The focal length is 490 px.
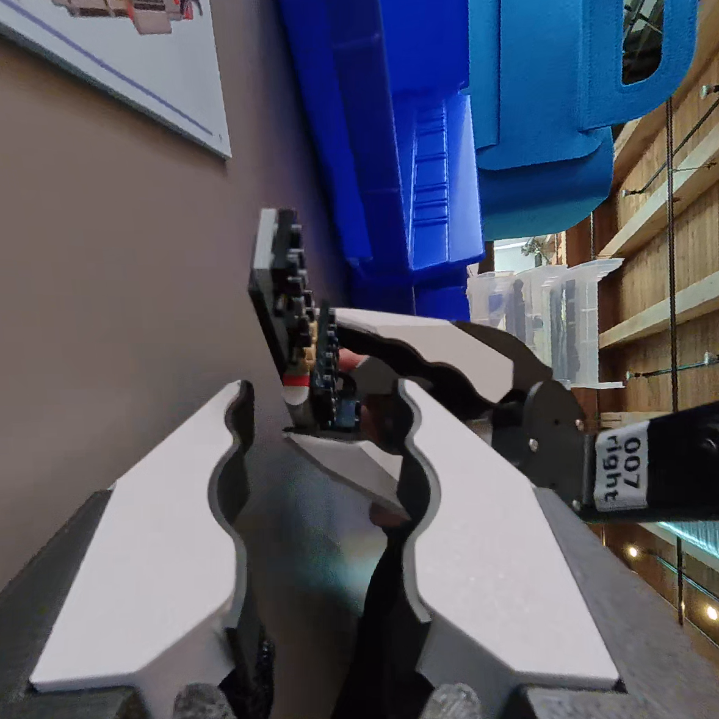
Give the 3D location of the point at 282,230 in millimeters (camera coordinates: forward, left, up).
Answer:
(117, 18, 28)

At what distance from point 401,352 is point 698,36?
253.69 inches

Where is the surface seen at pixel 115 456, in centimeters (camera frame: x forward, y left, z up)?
(11.1, 5.9, -2.4)

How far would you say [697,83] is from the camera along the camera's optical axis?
17.775 feet

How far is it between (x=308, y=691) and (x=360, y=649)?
131 millimetres

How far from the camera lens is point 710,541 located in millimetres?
3187

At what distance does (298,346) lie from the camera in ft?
0.459

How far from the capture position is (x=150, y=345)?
5.14 inches

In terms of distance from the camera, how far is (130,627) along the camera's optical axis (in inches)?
2.40

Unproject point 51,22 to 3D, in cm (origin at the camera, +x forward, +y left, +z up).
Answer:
(10.8, 6.4, 6.7)

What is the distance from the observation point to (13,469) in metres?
0.083

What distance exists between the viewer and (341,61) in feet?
0.901

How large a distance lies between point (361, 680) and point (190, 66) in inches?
14.43

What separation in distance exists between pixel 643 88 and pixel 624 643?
2.161 feet

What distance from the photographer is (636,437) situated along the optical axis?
0.745 feet

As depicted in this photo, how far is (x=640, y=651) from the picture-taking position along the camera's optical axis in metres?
0.063
